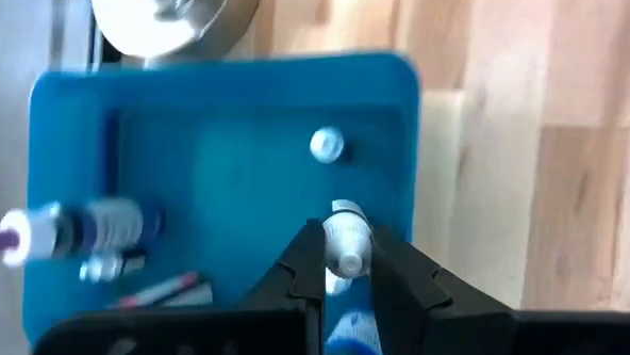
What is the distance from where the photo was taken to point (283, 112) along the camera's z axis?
0.25 meters

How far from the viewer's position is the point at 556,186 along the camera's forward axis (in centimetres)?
19.3

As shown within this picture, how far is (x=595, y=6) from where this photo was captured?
18.9 centimetres

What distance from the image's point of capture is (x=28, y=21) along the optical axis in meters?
0.34

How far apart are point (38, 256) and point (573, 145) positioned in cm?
30.9

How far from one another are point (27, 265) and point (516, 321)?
29.4 centimetres

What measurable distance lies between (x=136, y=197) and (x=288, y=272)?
0.26 metres

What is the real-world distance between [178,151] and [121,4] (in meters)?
0.11

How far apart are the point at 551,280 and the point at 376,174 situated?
0.393ft

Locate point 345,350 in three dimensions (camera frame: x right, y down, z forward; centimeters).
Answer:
(1.4, 8.0, 15.7)

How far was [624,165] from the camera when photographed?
183 millimetres

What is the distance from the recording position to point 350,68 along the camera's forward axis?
0.20 metres

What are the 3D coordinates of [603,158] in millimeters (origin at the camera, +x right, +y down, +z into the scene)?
(162, -11, 186)

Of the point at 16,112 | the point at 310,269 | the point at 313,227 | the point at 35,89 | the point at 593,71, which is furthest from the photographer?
the point at 16,112

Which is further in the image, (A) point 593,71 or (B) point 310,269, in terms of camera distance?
(A) point 593,71

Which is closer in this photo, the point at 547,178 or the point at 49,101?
the point at 547,178

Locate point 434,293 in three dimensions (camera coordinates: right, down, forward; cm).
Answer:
(2.2, 2.1, 6.2)

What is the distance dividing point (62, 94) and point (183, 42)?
3.95 inches

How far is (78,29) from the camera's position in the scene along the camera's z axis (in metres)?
0.31

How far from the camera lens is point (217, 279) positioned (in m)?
0.26

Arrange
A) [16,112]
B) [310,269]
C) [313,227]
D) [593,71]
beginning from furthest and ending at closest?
[16,112] > [593,71] > [313,227] > [310,269]

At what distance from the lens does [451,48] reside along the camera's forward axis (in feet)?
0.70

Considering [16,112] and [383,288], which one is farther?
[16,112]
